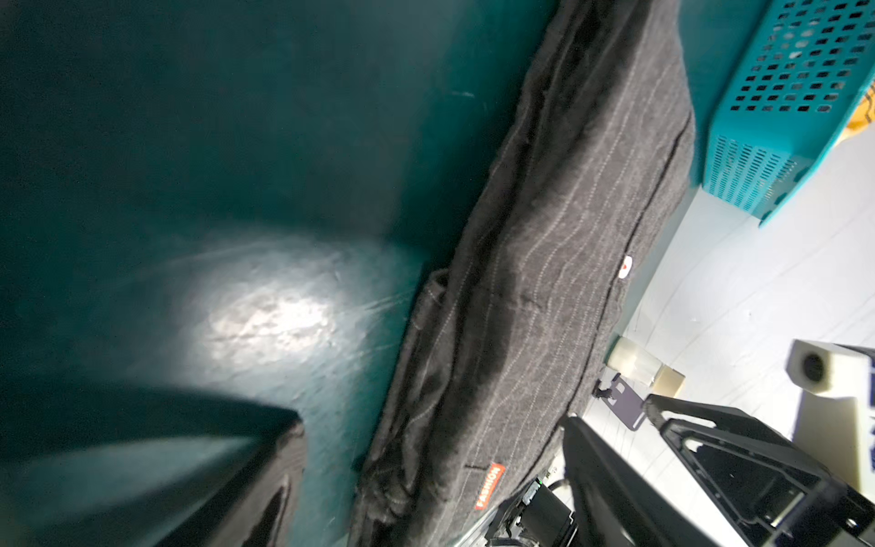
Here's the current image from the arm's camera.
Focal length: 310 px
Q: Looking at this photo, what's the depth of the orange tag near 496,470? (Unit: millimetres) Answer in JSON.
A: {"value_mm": 140}
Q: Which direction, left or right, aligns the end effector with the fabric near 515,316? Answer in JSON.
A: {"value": "right"}
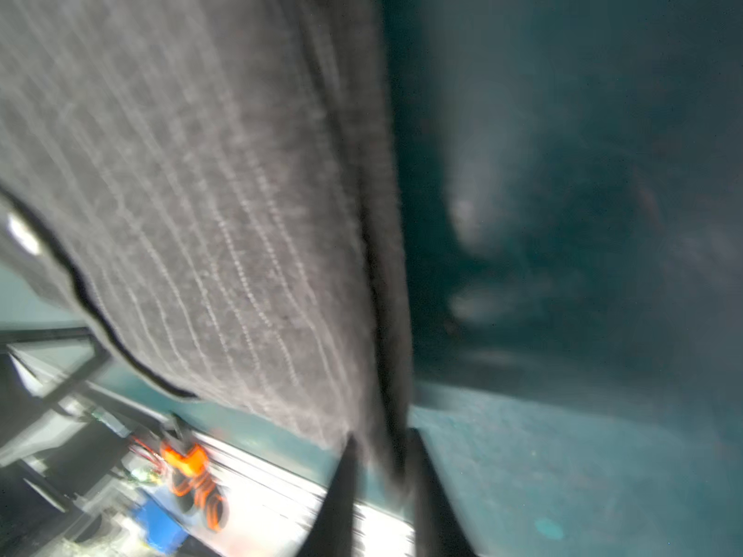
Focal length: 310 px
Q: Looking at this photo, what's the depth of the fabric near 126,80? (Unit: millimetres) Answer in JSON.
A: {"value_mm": 53}
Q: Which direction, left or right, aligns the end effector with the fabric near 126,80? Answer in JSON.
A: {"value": "left"}
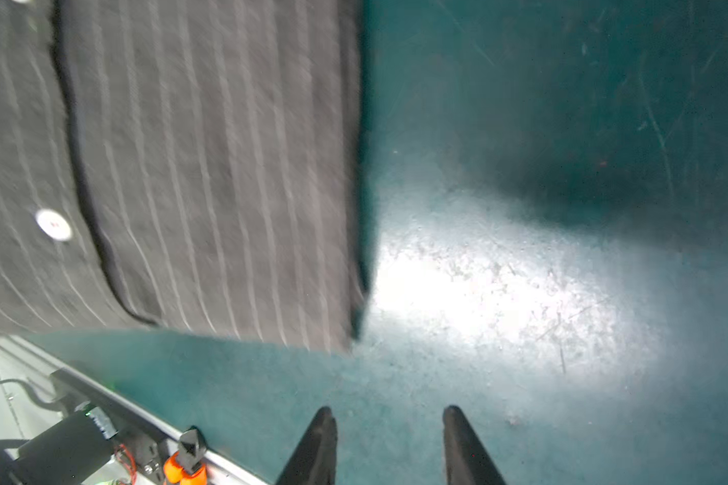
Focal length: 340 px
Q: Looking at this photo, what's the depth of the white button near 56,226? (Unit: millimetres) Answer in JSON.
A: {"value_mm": 178}
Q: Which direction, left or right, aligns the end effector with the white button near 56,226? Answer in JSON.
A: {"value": "left"}
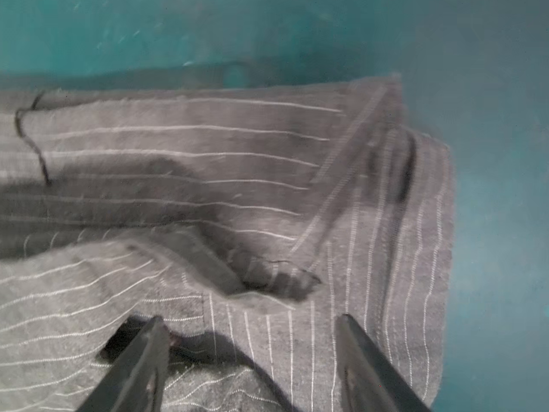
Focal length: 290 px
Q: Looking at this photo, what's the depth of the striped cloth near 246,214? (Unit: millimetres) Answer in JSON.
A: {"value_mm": 138}
